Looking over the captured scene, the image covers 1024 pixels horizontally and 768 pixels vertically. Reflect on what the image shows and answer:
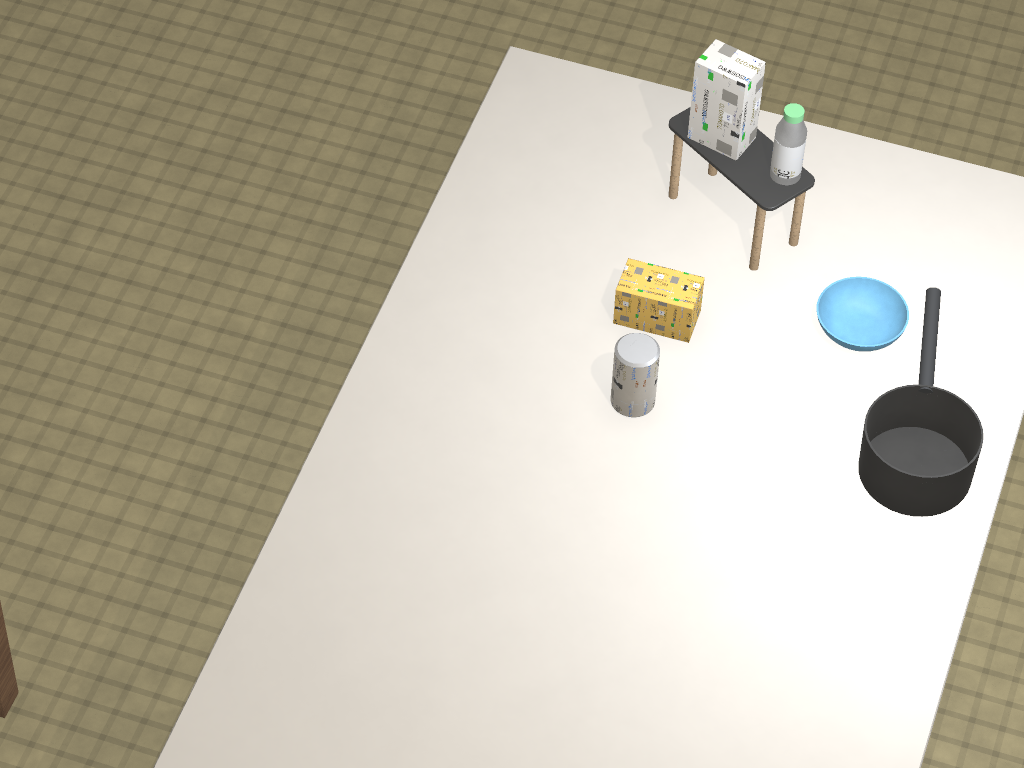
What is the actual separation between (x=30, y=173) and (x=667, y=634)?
6.437ft

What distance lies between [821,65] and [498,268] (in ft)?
4.795

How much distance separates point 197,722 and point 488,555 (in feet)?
1.583

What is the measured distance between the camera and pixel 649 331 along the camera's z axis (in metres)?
4.263

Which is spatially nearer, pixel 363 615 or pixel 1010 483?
pixel 363 615

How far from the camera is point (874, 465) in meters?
4.026

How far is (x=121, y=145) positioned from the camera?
5396mm

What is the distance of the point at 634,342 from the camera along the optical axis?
13.428 ft

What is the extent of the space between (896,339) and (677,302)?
0.333m

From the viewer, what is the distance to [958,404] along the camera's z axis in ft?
13.397

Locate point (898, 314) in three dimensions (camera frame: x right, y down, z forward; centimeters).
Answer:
(58.3, -10.5, 427.1)

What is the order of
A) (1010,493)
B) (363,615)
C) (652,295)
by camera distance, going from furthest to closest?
1. (1010,493)
2. (652,295)
3. (363,615)

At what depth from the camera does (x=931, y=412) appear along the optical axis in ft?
13.539

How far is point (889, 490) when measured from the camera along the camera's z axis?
403.4 centimetres

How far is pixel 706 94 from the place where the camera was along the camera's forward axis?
4.224 m

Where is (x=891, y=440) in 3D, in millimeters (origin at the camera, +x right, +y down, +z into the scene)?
(555, 83, 4140)

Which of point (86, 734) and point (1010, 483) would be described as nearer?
point (86, 734)
